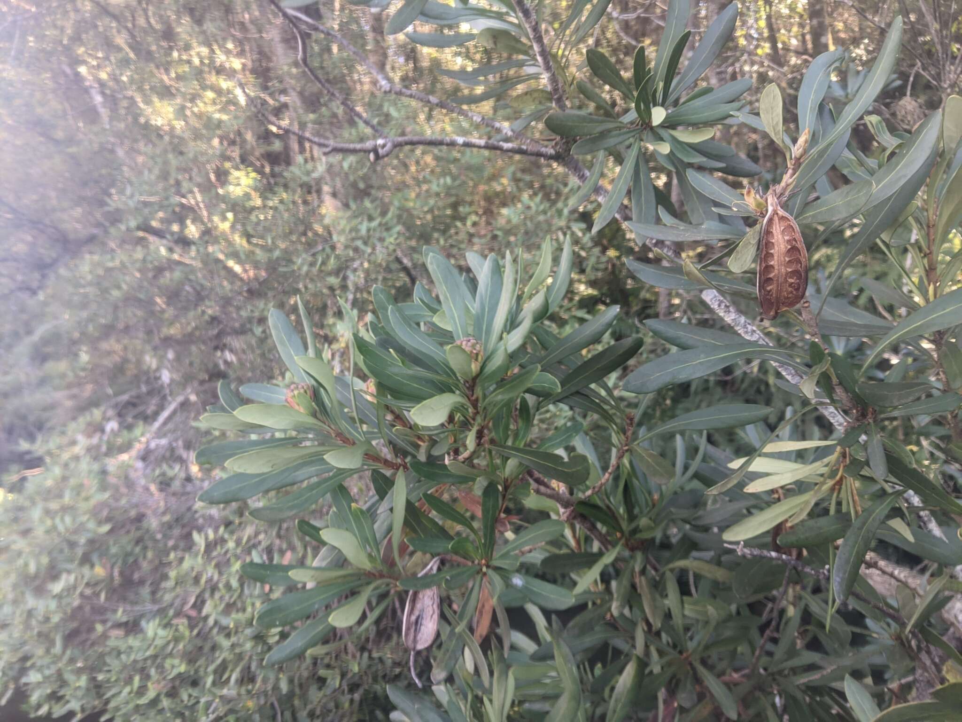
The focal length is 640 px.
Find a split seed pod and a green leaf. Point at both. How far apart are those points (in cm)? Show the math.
Split seed pod: at (422, 617), depth ≈ 36.1 cm
Green leaf: at (692, 366), depth ≈ 32.4 cm
Offset in the image plane ≈ 19.8 cm
Depth offset = 36.1 − 32.4 = 3.7 cm
Total distance = √(offset in the image plane² + depth offset²) = √(19.8² + 3.7²) = 20.1 cm
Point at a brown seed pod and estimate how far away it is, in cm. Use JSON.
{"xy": [780, 262], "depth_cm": 28.1}
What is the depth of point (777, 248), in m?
0.281
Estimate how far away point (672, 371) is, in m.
0.326
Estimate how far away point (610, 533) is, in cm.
46.6
